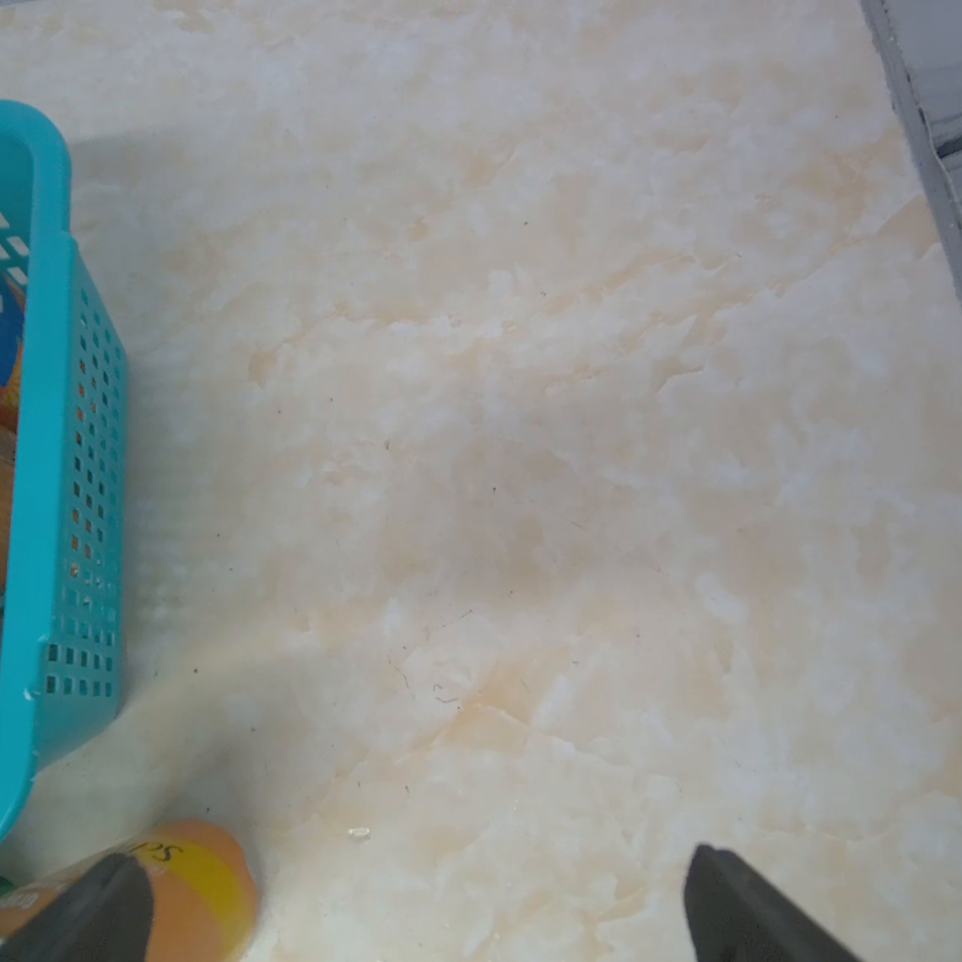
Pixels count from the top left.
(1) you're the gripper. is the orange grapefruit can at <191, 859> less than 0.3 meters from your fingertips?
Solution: Yes.
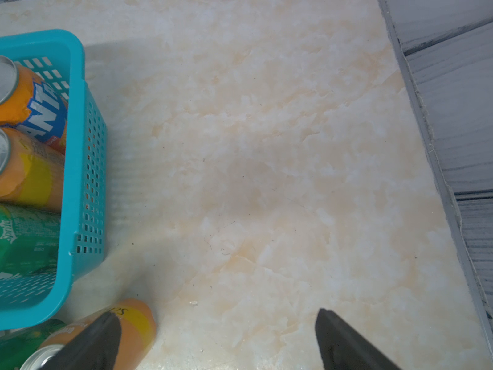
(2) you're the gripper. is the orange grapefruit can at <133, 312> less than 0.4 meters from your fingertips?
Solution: Yes.
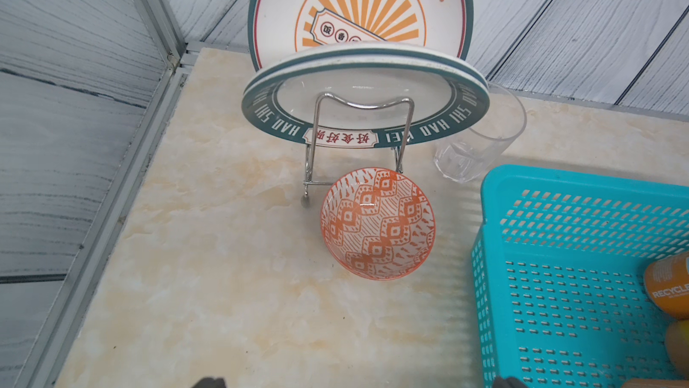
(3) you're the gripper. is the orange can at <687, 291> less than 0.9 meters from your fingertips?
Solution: Yes.
